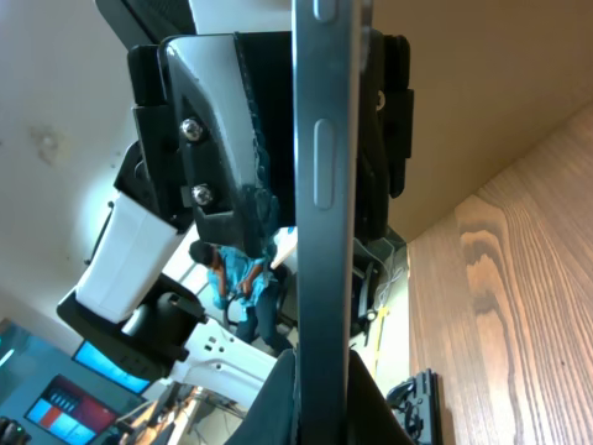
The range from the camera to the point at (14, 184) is 3328 millimetres.
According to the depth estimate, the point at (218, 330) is 453 millimetres from the camera.
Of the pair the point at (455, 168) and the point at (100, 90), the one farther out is the point at (100, 90).
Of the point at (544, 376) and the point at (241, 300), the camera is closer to the point at (544, 376).
